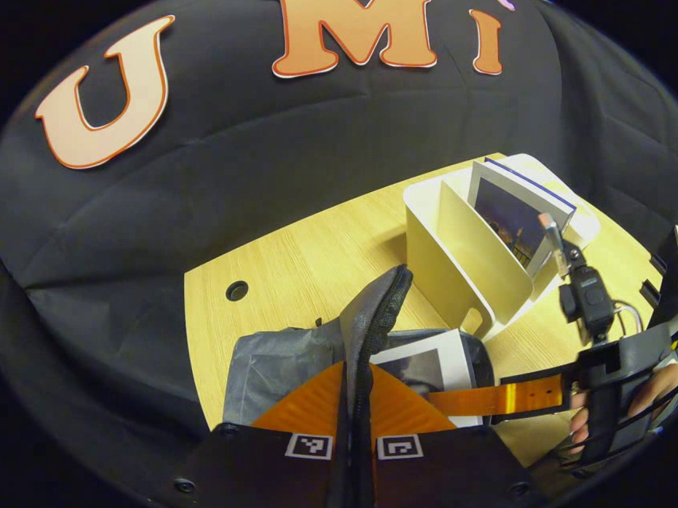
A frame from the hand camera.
* **depth to the schoolbag at pixel (288, 358):** 0.36m
* **depth offset the bench at pixel (288, 266) relative to the spot at (415, 232):** 0.18m
* **lens-to-spot at (334, 126) distance:** 0.46m
* **the spot at (432, 99) z-depth:** 0.47m
